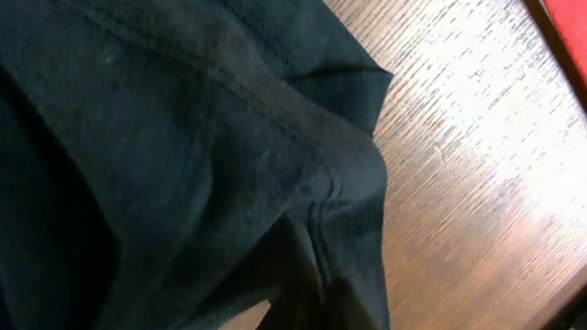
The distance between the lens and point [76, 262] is 5.7 inches.
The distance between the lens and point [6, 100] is 5.0 inches.
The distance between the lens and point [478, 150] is 7.1 inches.
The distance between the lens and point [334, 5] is 5.5 inches.
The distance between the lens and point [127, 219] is 5.5 inches.
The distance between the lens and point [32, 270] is 5.6 inches.
